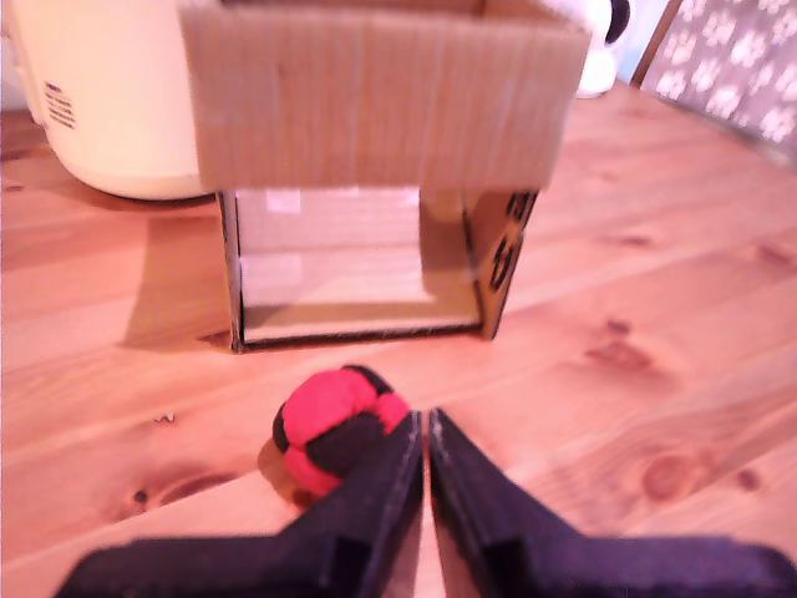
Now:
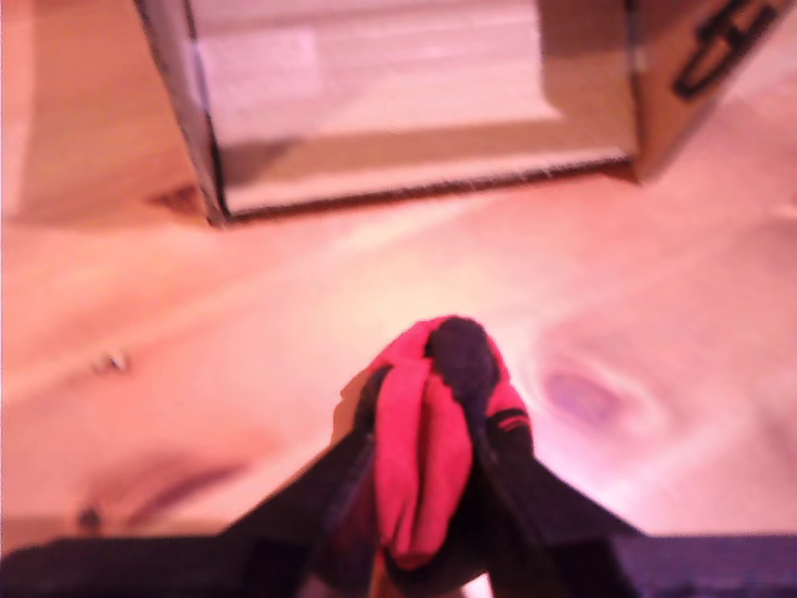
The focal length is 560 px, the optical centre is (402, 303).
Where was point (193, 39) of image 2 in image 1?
[239, 255]
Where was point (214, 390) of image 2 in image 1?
[222, 434]
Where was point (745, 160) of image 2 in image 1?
[552, 331]
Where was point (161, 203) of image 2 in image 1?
[205, 339]
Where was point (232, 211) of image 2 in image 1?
[246, 340]
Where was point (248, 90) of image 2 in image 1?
[264, 280]
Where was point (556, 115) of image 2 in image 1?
[431, 299]
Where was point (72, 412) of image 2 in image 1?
[139, 441]
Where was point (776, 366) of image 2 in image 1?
[561, 438]
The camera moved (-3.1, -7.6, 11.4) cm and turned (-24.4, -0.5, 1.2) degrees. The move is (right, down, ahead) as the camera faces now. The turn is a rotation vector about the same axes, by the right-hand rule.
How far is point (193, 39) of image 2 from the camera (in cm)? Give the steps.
Match in image 1: (239, 255)
Lens distortion: small
Without the rotation = (239, 255) rotated by (24.4, 0.5, -1.2) degrees = (218, -7)
Shift in y = -7 − 39 = -46 px
Pixels from centre = -7 − 303 = -310 px
Depth = (focal length × move down − pixels from centre × move ahead) ÷ shift = (560 × (-7.6) − (-310) × 11.4) ÷ (-46) = (-4256 − (-3534)) ÷ (-46) = -722 ÷ (-46) = 15.7 cm
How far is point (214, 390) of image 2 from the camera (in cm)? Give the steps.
Match in image 1: (222, 434)
Lens distortion: small
Without the rotation = (222, 434) rotated by (24.4, 0.5, -1.2) degrees = (229, 195)
Shift in y = 195 − 390 = -195 px
Pixels from centre = 195 − 303 = -108 px
Depth = (focal length × move down − pixels from centre × move ahead) ÷ shift = (560 × (-7.6) − (-108) × 11.4) ÷ (-195) = (-4256 − (-1231.2)) ÷ (-195) = -3024.8 ÷ (-195) = 15.5 cm
